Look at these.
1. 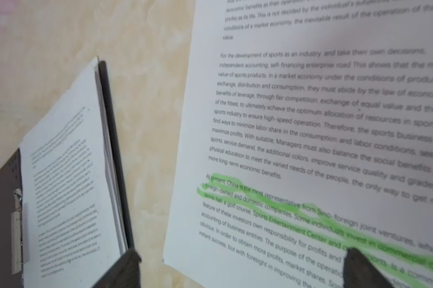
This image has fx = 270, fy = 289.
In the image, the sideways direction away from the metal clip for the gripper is right.
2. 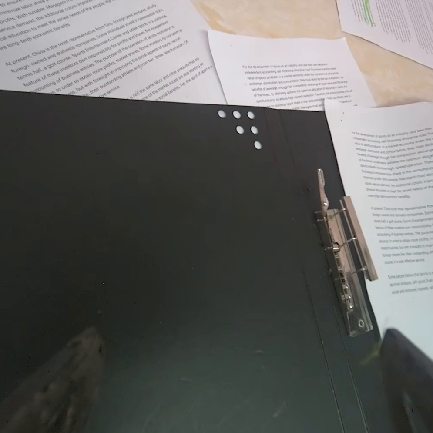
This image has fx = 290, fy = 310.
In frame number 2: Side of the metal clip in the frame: right.
